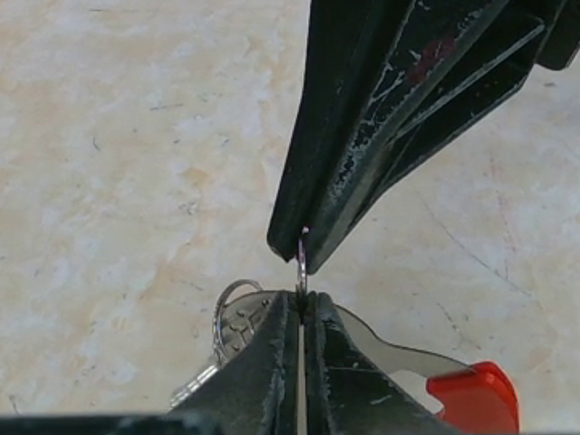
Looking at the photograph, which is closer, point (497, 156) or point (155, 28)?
point (497, 156)

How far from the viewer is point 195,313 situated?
0.333 m

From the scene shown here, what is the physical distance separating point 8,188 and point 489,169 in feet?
1.006

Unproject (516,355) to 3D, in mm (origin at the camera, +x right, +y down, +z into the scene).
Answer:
(107, 65, 293)

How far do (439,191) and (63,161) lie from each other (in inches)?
9.77

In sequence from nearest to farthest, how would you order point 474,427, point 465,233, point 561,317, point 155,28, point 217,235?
point 474,427
point 561,317
point 465,233
point 217,235
point 155,28

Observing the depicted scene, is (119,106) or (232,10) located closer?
(119,106)

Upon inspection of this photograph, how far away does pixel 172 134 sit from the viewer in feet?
1.406

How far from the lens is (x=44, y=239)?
0.382 m

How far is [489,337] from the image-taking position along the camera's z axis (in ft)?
0.987

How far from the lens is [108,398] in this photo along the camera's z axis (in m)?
0.308

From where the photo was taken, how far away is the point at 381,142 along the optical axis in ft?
0.415

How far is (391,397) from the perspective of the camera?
8.6 cm

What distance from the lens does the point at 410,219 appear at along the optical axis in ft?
1.161

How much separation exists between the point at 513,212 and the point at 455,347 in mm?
92

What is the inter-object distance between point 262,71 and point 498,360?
268 mm

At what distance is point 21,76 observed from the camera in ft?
1.633

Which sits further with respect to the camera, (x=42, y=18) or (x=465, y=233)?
(x=42, y=18)

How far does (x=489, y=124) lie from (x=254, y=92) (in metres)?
0.162

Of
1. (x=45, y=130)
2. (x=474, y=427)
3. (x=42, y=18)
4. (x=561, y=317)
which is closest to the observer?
(x=474, y=427)

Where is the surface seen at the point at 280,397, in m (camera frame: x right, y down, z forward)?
(-0.001, 0.025, 0.087)

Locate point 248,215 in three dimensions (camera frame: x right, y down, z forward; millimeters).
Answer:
(-25, -1, 371)

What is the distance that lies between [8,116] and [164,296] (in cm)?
22.1
